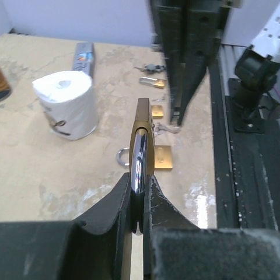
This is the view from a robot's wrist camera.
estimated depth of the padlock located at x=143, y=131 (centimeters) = 14
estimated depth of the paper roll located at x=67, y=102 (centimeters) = 42
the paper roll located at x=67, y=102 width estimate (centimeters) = 10
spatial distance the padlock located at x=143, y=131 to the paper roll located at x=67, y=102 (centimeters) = 33
